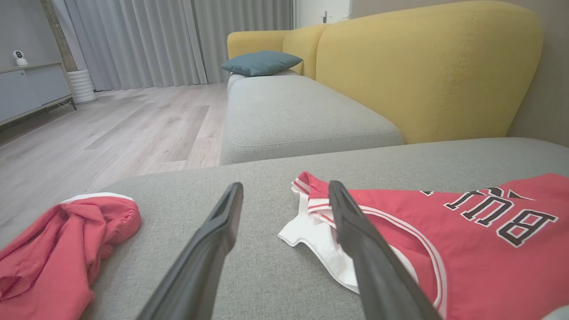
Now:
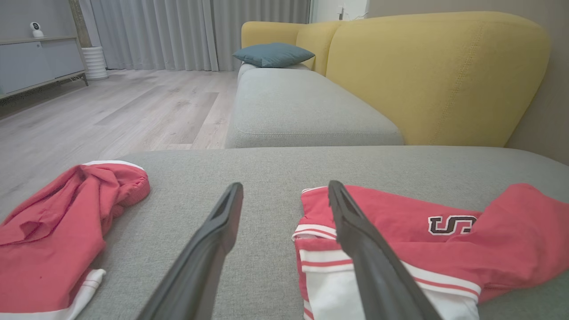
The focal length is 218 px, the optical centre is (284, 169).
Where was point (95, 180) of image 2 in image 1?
[78, 220]
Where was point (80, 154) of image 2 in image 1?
[72, 181]
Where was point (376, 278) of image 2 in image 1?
on the gripper
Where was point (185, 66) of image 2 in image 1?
[173, 81]
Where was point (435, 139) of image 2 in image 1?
[436, 135]
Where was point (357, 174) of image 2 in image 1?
[365, 182]
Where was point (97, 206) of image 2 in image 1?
[82, 250]
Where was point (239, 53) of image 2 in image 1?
[227, 64]
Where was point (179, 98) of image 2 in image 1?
[170, 114]
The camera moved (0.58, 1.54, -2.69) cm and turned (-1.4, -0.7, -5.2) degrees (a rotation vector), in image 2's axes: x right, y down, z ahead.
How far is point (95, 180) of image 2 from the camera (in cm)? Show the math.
Same point in image 1: (78, 220)
Lens distortion: too large to triangulate
Estimated depth ≈ 26.0 cm
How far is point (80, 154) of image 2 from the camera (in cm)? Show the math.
Same point in image 1: (72, 181)
Lens distortion: too large to triangulate
Estimated depth ≈ 110.0 cm
